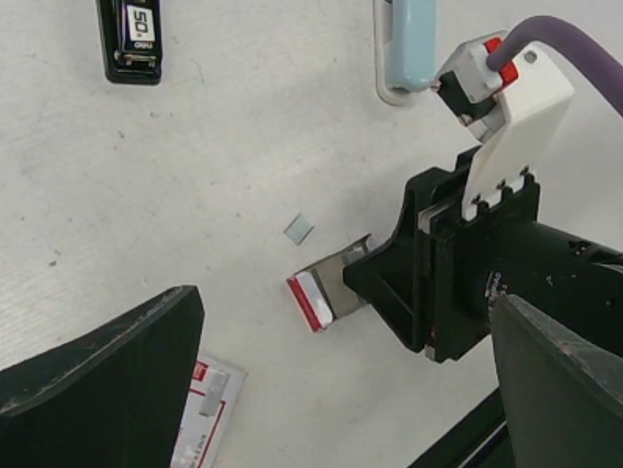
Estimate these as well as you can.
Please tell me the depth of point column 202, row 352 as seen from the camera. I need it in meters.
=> 0.359 meters
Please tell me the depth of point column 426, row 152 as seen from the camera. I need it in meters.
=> 0.465 meters
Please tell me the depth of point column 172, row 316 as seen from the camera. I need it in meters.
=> 0.134 meters
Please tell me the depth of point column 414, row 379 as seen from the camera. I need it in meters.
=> 0.411 meters
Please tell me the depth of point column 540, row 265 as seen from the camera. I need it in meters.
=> 0.248 meters
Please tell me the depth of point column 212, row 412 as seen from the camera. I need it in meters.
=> 0.342 meters
